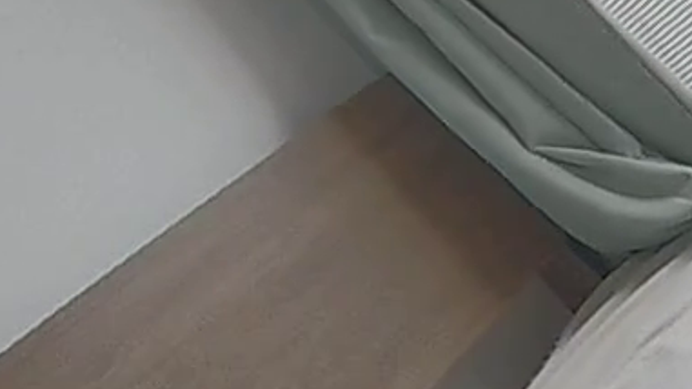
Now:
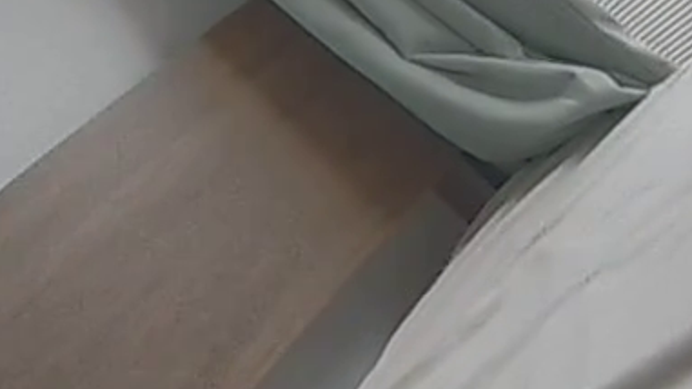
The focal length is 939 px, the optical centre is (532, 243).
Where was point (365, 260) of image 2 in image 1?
[476, 339]
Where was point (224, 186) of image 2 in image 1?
[347, 259]
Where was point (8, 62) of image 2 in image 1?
[146, 126]
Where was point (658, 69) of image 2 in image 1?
out of view
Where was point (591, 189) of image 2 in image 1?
out of view
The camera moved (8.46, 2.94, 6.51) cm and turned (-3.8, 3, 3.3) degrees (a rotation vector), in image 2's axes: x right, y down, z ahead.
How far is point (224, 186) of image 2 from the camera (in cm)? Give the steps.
In image 1: (347, 259)
Lens distortion: too large to triangulate
Depth ≈ 120.6 cm
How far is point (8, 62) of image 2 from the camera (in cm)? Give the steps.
In image 1: (146, 126)
Lens distortion: too large to triangulate
Depth ≈ 112.5 cm
